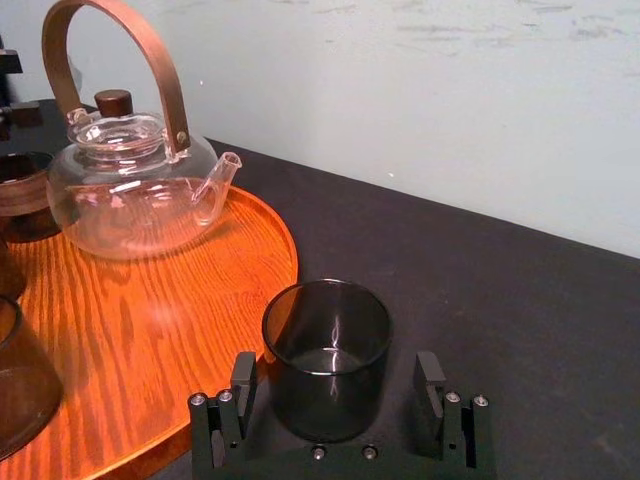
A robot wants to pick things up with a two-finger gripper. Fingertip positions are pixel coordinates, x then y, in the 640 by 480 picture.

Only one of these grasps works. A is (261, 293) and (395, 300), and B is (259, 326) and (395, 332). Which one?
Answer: B

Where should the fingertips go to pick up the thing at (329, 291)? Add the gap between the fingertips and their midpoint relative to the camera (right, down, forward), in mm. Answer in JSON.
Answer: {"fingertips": [[246, 356], [406, 361]], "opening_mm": 89, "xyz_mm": [2, 63, 218]}

